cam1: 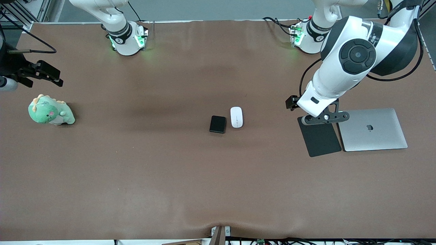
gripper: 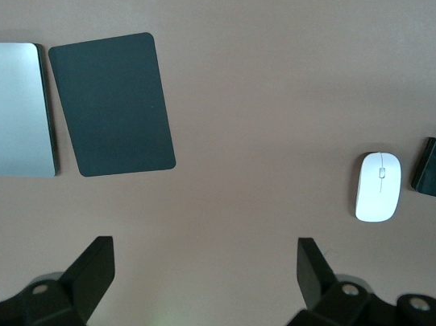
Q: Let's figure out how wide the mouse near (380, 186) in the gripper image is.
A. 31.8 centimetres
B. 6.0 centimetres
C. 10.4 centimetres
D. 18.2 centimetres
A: B
